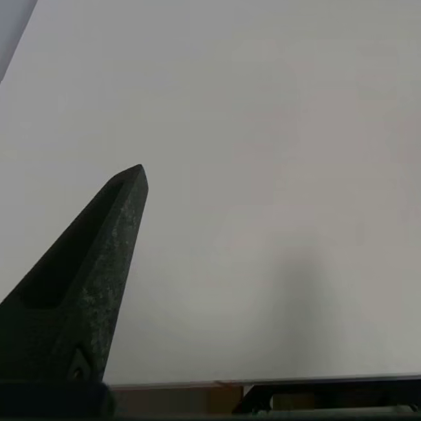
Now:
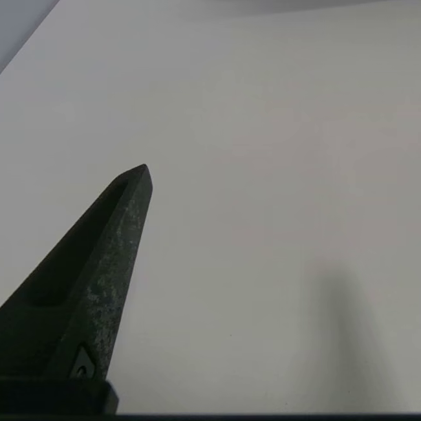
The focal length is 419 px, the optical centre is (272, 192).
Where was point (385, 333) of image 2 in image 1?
[374, 248]
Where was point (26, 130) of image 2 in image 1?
[72, 74]
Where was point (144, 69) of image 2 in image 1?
[170, 11]
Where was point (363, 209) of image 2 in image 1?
[364, 151]
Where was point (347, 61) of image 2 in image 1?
[358, 5]
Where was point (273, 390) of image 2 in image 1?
[292, 287]
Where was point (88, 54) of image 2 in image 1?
out of view
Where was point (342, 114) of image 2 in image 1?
[351, 61]
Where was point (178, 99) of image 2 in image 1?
[204, 44]
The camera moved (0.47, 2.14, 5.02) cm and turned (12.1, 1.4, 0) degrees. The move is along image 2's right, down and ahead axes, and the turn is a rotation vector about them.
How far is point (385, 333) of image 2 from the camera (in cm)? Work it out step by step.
In image 1: (374, 248)
Lens distortion: small
Without the rotation = (374, 248) rotated by (-12.1, -1.4, 0) degrees = (368, 342)
Disparity in x = 368 - 385 = -17 px
Pixels from centre = 368 - 272 = 96 px
Depth = (focal length · move right - pixels from centre · move ahead) / disparity = (419 · 0.47 - 96 · 5.02) / (-17) = (196.93 - 481.92) / (-17) = -284.99 / (-17) = 16.8 cm
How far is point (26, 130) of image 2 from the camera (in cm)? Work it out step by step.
In image 1: (72, 74)
Lens distortion: small
Without the rotation = (72, 74) rotated by (-12.1, -1.4, 0) degrees = (67, 165)
Disparity in x = 67 - 26 = 41 px
Pixels from centre = 67 - 272 = -205 px
Depth = (focal length · move right - pixels from centre · move ahead) / disparity = (419 · 0.47 - (-205) · 5.02) / 41 = (196.93 - (-1029.1)) / 41 = 1226.03 / 41 = 29.9 cm
